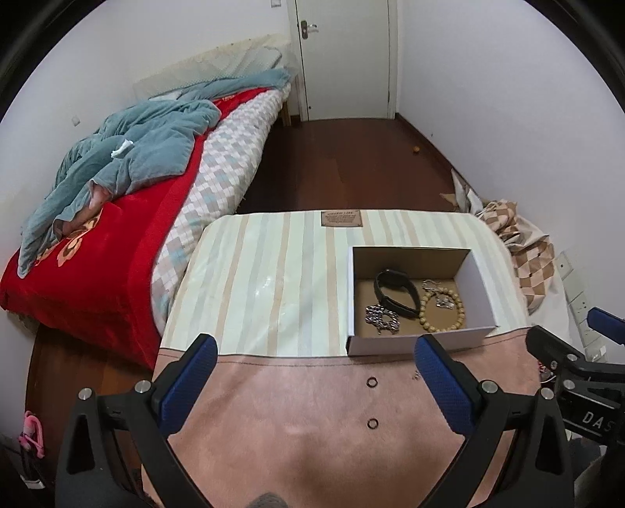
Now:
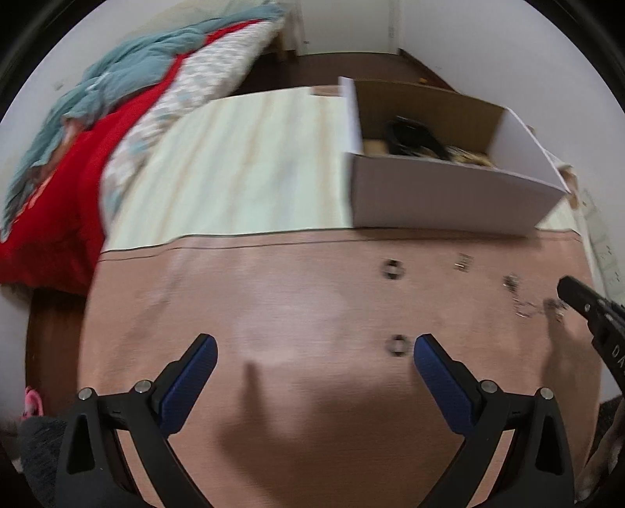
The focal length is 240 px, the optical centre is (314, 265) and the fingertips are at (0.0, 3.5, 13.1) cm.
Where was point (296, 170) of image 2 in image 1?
[312, 310]
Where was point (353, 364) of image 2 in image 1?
[347, 433]
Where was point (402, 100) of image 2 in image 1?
[389, 257]
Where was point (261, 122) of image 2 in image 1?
[283, 255]
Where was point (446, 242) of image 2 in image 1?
[407, 362]
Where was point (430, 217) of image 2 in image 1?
[397, 351]
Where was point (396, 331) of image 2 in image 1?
[372, 416]
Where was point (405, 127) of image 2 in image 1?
[390, 276]
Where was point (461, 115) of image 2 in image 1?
[434, 260]
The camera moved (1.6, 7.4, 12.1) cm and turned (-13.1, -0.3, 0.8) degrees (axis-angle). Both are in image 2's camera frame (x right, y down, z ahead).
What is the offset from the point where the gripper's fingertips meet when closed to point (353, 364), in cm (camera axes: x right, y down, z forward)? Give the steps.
Same point in image 1: (347, 433)
Lens distortion: too large to triangulate
Depth by eye ≈ 13.9 cm
Right of the camera ≈ 2.4 cm
Down from the camera ≈ 6.2 cm
Offset = (right, down, depth) - fingertips = (2.4, 6.2, 13.9) - (0.0, 3.5, 13.1) = (2.4, 2.7, 0.8) cm
Would the fingertips close on that exact spot? no
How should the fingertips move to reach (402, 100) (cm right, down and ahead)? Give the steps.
Same point in image 1: (389, 257)
Lens distortion: too large to triangulate
Depth by eye ≈ 17.6 cm
Right of the camera ≈ 8.3 cm
Down from the camera ≈ -15.6 cm
Offset = (right, down, depth) - fingertips = (8.3, -15.6, 17.6) - (0.0, 3.5, 13.1) = (8.3, -19.1, 4.5) cm
Would the fingertips close on that exact spot? no
